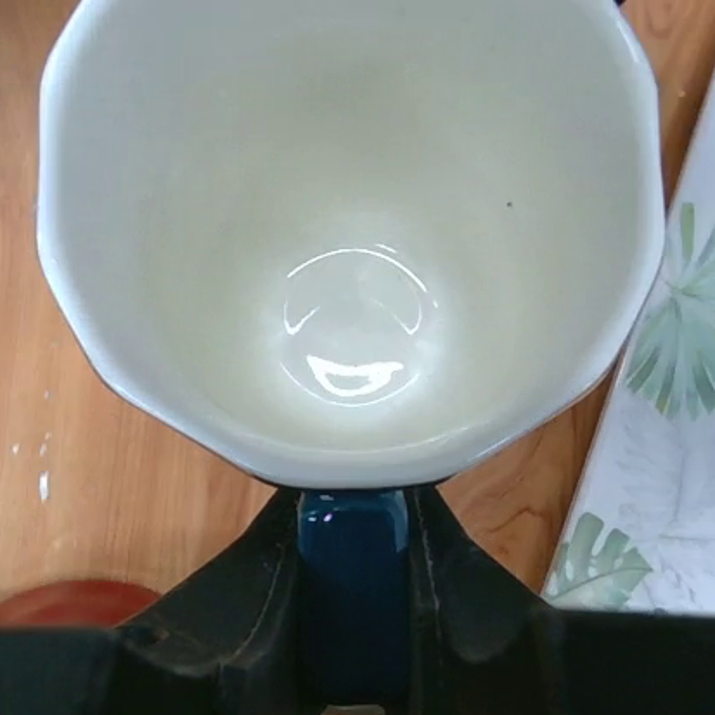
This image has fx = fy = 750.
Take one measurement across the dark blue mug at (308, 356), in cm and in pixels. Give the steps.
Physical size ≈ 6.6 cm
Edges: (89, 356), (615, 356)
Apparent size = 615 - 89 = 526 px
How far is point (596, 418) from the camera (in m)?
0.257
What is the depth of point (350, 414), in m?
0.137
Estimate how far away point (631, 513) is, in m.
0.258
